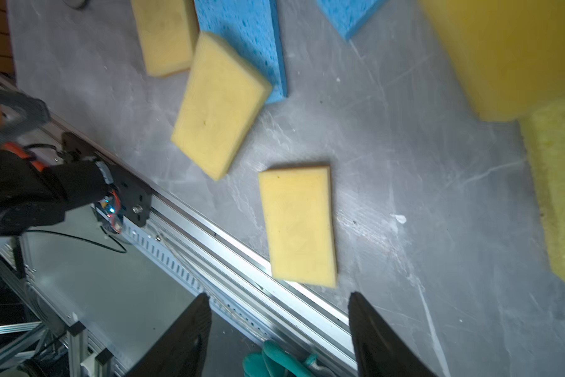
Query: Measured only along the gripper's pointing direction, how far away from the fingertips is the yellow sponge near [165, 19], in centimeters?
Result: 19.3 centimeters
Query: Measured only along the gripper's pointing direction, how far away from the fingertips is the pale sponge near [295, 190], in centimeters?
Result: 11.6 centimeters
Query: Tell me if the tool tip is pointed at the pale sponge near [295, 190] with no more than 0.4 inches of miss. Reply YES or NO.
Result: NO
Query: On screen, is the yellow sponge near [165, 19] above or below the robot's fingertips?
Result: above
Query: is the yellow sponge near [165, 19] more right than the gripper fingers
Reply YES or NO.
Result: NO
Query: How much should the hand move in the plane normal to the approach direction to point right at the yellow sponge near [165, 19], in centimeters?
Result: left 10.8 centimeters, up 12.8 centimeters
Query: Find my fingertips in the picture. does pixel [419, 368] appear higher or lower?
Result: lower
